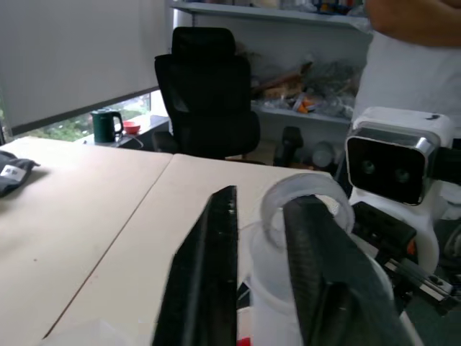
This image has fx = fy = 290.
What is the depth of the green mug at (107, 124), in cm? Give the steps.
Real size ≈ 14.2 cm
Edge pixels: (106, 111), (109, 141)
Size in pixels = √((109 - 106)² + (141 - 111)²) = 30 px
Distance from the camera = focal length · real size / size in pixels = 290 · 14.2 / 30 = 137.3 cm
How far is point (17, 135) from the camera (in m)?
0.794
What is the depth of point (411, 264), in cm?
14.2
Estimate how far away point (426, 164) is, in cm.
13.1
